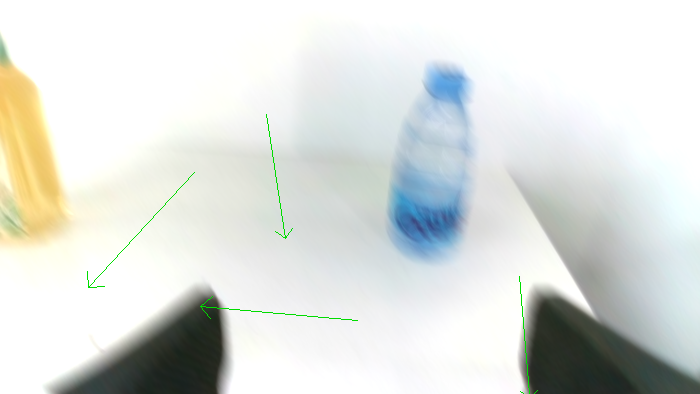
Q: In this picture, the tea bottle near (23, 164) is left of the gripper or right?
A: left
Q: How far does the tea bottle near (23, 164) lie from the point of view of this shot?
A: 39.9 cm
